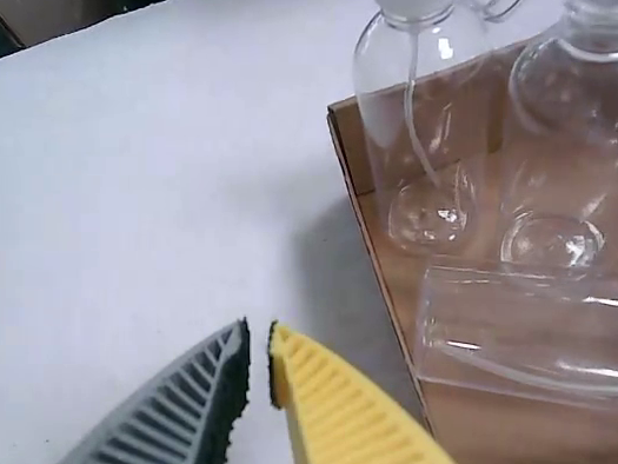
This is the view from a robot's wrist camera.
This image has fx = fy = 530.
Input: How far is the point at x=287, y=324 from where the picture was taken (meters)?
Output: around 0.222 meters
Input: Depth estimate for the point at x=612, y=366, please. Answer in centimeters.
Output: around 18.4 centimeters
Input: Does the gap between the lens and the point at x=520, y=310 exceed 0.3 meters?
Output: no
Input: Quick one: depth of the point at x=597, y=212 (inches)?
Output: around 8.7 inches
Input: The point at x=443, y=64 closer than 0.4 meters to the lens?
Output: yes
